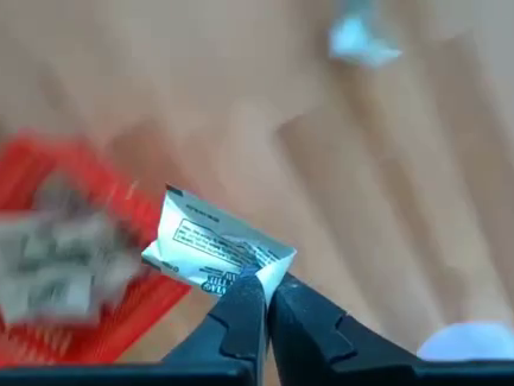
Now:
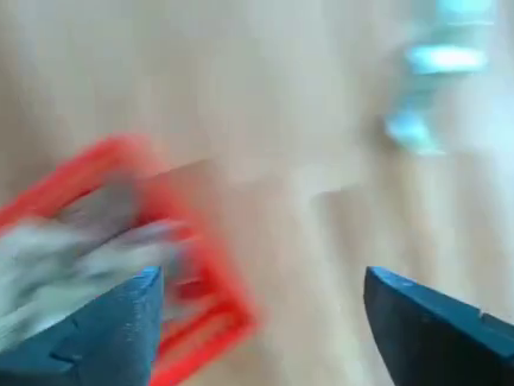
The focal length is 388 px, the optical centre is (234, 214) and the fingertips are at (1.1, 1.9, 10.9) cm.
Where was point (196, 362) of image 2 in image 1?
[151, 319]
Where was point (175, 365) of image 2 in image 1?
[135, 325]
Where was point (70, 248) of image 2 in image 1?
[46, 227]
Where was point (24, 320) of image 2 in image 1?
[45, 287]
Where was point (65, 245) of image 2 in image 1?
[40, 225]
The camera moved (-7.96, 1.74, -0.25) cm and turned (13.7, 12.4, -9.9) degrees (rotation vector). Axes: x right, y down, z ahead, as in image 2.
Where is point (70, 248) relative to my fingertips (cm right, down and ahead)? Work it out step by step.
In image 1: (46, 227)
Lens distortion: small
Without the rotation = (46, 227) rotated by (-13.7, -12.4, 9.9) degrees = (-88, 284)
Disparity in x = -88 - 70 = -158 px
Pixels from centre = -88 - 234 = -322 px
Depth = (focal length * move right - pixels from centre * move ahead) / disparity = (388 * (-7.96) - (-322) * (-0.25)) / (-158) = (-3088.48 - 80.5) / (-158) = -3168.98 / (-158) = 20.1 cm
Right of the camera = (x - centre x) * depth / focal length = (70 - 234) * 20.1 / 388 = -8.5 cm
Down from the camera = (y - centre y) * depth / focal length = (248 - 214) * 20.1 / 388 = 1.8 cm
Offset = (right, down, depth) - fingertips = (-8.5, 1.8, 20.1) - (1.1, 1.9, 10.9) = (-9.6, -0.1, 9.2) cm
Between the fingers? no
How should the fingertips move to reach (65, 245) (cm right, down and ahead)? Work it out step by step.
In image 1: (40, 225)
Lens distortion: small
Without the rotation = (40, 225) rotated by (-13.7, -12.4, 9.9) degrees = (-95, 281)
Disparity in x = -95 - 65 = -160 px
Pixels from centre = -95 - 234 = -329 px
Depth = (focal length * move right - pixels from centre * move ahead) / disparity = (388 * (-7.96) - (-329) * (-0.25)) / (-160) = (-3088.48 - 82.25) / (-160) = -3170.73 / (-160) = 19.8 cm
Right of the camera = (x - centre x) * depth / focal length = (65 - 234) * 19.8 / 388 = -8.6 cm
Down from the camera = (y - centre y) * depth / focal length = (245 - 214) * 19.8 / 388 = 1.6 cm
Offset = (right, down, depth) - fingertips = (-8.6, 1.6, 19.8) - (1.1, 1.9, 10.9) = (-9.7, -0.3, 8.9) cm
Between the fingers? no
